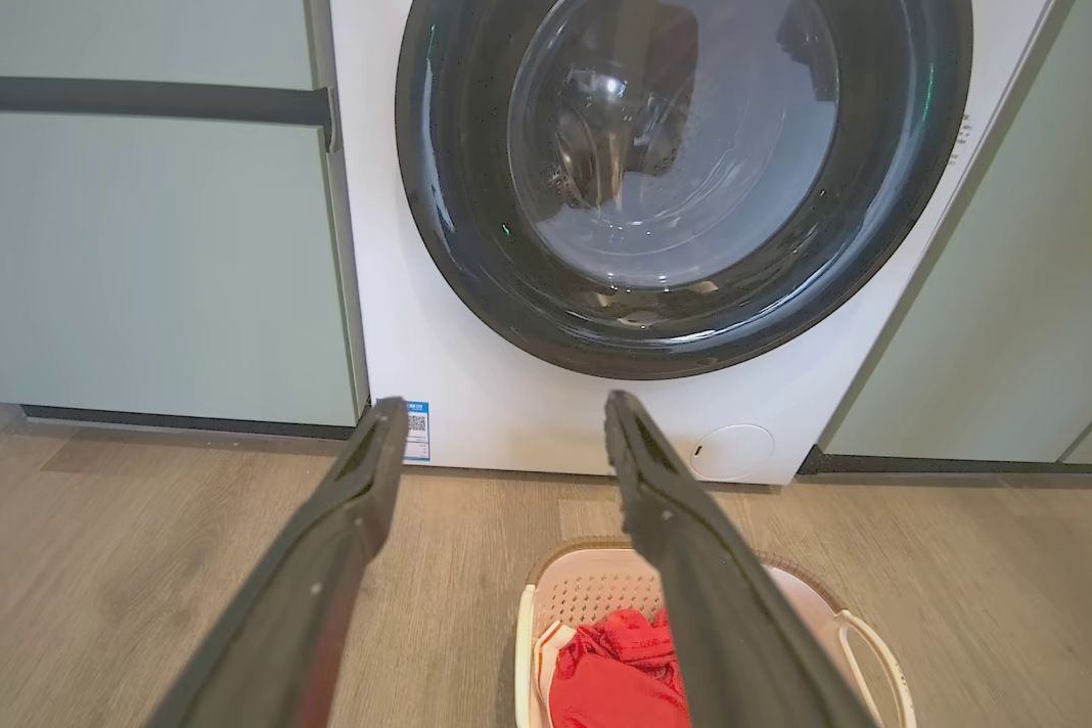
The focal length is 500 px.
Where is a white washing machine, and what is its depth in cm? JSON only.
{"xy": [656, 167], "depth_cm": 48.7}
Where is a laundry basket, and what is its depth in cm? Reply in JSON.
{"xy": [592, 581], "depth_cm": 50.6}
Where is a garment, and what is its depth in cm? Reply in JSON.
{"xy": [616, 685], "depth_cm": 45.1}
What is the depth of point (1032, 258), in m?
0.544
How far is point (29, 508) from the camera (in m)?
0.630
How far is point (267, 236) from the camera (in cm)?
51.2
